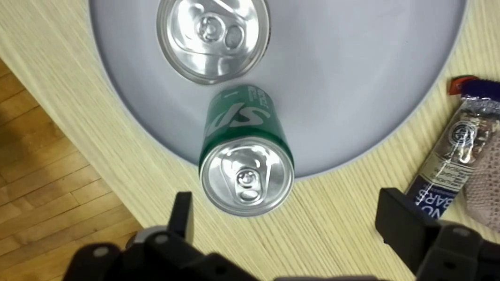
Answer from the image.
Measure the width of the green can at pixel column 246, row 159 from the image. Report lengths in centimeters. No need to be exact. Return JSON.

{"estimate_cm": 5}

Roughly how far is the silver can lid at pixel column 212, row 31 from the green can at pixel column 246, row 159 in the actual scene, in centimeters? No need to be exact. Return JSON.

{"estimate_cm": 7}

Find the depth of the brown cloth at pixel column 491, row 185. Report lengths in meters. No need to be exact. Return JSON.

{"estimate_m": 0.29}

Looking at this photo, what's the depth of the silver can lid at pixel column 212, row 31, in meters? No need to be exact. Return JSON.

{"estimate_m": 0.16}

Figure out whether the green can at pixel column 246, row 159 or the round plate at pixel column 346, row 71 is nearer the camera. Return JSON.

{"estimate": "green can"}

